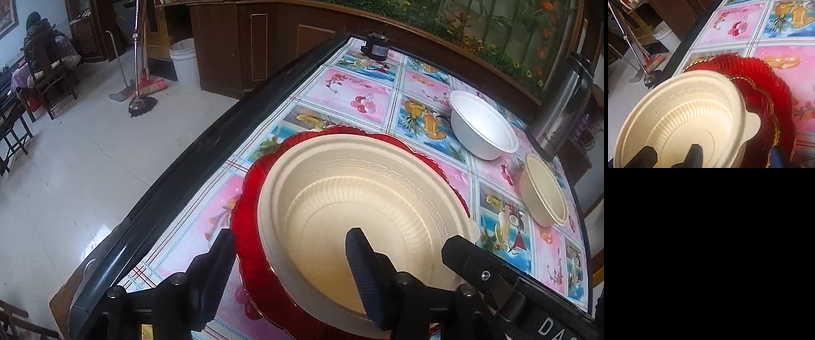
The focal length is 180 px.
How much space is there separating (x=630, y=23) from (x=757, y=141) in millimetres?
2332

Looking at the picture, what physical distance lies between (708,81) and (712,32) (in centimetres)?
22.4

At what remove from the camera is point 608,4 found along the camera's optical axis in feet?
5.814

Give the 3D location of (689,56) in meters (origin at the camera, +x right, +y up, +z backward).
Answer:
(-0.045, 0.057, -0.363)

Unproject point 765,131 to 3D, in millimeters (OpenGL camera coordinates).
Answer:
(50, -44, -156)

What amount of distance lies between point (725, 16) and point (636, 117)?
0.302 meters

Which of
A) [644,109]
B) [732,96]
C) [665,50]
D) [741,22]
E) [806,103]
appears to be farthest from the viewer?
[665,50]

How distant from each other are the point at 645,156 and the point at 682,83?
92 millimetres

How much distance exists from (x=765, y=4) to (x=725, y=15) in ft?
0.311

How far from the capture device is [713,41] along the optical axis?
35.1cm

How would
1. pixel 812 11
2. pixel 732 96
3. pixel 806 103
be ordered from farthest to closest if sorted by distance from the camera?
pixel 812 11, pixel 806 103, pixel 732 96

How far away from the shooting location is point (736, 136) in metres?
0.113

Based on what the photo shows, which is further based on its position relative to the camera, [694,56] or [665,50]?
[665,50]

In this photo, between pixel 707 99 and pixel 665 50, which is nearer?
pixel 707 99

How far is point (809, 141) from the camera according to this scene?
0.152 metres

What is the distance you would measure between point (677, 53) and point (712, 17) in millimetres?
125

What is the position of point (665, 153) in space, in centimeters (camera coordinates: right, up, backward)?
(-5.6, -8.0, -19.5)

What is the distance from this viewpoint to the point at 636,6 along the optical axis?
1637 millimetres

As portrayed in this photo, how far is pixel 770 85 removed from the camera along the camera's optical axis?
0.172m

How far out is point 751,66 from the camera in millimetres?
196

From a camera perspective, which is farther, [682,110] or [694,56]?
[694,56]

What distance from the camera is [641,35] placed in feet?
7.114

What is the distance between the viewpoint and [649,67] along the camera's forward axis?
210.7cm
